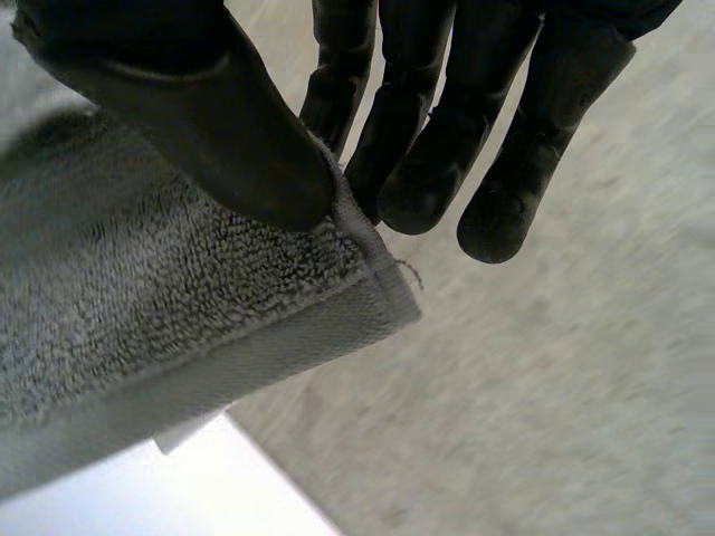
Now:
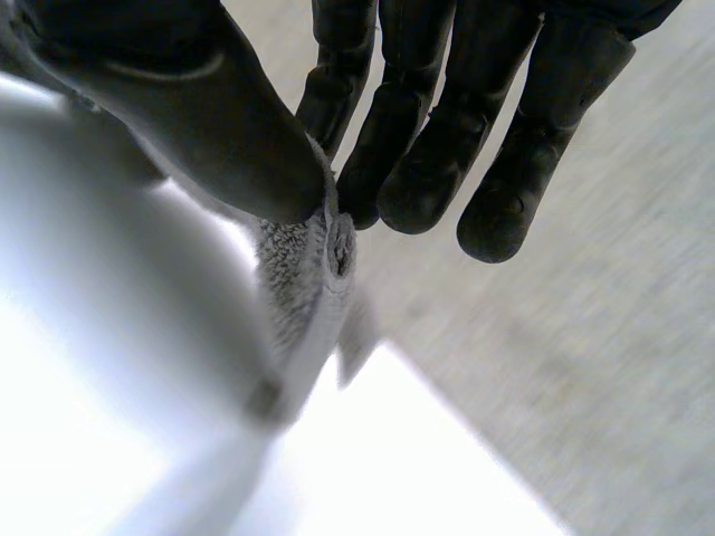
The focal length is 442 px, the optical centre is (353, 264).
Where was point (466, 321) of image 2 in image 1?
[457, 518]
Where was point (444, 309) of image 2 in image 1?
[430, 506]
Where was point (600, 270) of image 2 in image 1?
[593, 452]
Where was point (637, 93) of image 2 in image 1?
[590, 270]
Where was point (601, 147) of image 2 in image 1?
[567, 322]
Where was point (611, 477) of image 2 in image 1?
out of view
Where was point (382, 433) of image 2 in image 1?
out of view
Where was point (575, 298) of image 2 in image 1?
[574, 485]
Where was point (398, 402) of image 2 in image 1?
out of view
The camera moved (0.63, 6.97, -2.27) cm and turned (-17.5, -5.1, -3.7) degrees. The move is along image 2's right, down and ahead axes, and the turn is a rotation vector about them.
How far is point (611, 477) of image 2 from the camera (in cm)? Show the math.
Same point in image 1: out of view, so can't triangulate
Estimated depth ≈ 55.9 cm
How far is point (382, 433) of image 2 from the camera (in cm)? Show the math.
Same point in image 1: out of view, so can't triangulate
Estimated depth ≈ 53.0 cm
